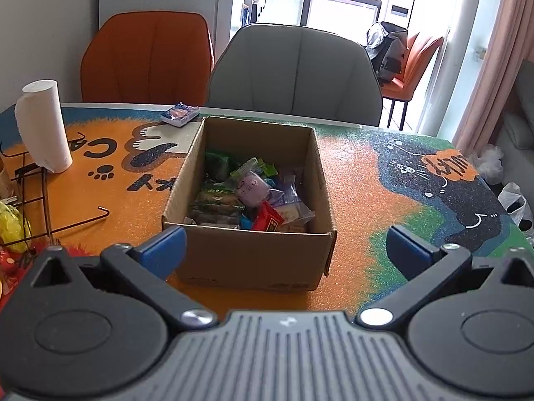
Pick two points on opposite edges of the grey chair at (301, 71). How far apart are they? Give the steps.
True size ≈ 43.2 cm
Edge pixels: (217, 62), (377, 80)
Apparent size = √((377 − 217)² + (80 − 62)²) = 161 px
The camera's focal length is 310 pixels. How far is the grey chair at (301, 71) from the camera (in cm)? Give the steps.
Depth = focal length × true size ÷ apparent size = 310 × 43.2 ÷ 161 = 83.2 cm
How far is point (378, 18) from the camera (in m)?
3.039
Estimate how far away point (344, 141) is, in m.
0.621
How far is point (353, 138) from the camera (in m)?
0.636
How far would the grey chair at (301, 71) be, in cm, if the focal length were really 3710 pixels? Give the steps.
Depth = focal length × true size ÷ apparent size = 3710 × 43.2 ÷ 161 = 995.5 cm
